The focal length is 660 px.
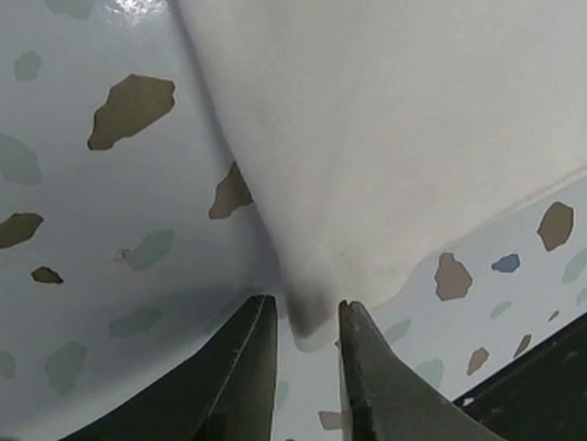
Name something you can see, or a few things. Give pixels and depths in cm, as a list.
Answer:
- shirt (466, 10): 14.6 cm

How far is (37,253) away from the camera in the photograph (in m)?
0.132

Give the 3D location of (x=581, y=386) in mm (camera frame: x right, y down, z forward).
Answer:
(113, 65, 252)

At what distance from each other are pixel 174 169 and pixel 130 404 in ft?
0.194

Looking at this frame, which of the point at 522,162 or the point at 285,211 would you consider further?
the point at 522,162

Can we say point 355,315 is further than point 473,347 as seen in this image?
No

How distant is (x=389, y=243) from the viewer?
170mm

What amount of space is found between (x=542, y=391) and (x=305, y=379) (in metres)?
0.108

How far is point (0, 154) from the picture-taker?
4.72 inches

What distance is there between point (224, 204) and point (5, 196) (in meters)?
0.043

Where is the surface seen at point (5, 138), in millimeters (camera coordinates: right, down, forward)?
(-51, -14, 119)

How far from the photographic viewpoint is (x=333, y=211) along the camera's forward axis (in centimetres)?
15.6

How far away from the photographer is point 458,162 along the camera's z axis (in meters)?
0.166

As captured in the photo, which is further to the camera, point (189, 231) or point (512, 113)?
point (512, 113)

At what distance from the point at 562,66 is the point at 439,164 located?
43 mm

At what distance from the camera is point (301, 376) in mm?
182

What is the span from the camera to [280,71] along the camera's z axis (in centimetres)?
13.3

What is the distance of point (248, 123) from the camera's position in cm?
13.5
